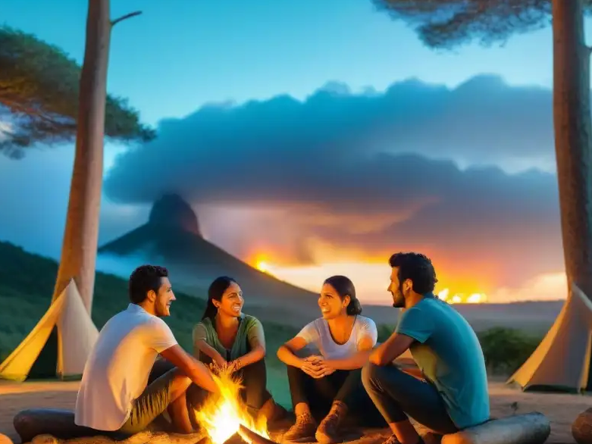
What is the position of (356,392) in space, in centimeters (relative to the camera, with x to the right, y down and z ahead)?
(36, 101, 454)

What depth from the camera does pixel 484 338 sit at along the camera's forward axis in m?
10.0

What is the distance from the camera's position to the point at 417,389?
370cm

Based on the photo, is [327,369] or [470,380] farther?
[327,369]

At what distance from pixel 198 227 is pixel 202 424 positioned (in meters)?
15.1

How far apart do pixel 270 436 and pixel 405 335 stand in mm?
1294

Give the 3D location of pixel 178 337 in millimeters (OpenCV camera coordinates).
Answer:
(-2315, 2278, 15063)

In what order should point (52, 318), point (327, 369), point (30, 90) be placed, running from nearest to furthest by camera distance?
point (327, 369) → point (52, 318) → point (30, 90)

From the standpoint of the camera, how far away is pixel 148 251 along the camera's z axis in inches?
839

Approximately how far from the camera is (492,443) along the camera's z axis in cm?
377

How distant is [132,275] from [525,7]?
798 centimetres

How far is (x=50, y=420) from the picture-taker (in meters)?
4.21

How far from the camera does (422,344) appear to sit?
12.4 ft

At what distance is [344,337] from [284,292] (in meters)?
14.2

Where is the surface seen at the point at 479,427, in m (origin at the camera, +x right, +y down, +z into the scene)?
(0.91, 1.02, 3.78)

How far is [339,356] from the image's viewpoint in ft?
14.8

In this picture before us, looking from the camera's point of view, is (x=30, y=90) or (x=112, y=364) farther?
(x=30, y=90)

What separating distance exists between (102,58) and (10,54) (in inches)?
108

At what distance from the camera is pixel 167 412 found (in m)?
4.59

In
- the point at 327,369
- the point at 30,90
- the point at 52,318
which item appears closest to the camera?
the point at 327,369

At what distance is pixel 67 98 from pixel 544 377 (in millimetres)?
8283

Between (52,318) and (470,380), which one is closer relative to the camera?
(470,380)

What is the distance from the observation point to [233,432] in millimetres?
3487
